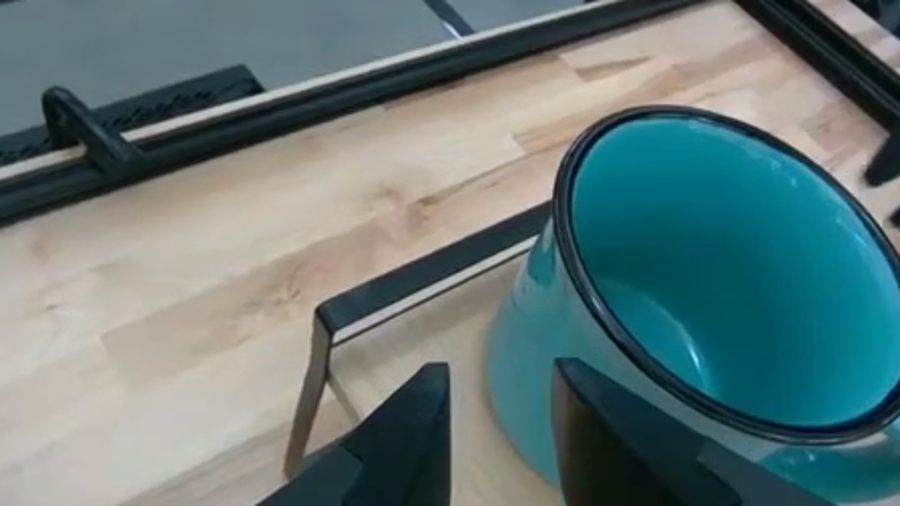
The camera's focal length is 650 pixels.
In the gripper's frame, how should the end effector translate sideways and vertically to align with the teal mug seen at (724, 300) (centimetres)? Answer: 9.8 to the right, 3.8 down
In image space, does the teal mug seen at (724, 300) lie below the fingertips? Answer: no
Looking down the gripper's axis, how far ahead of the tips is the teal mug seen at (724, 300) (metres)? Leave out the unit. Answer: 0.133
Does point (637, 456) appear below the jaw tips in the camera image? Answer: yes
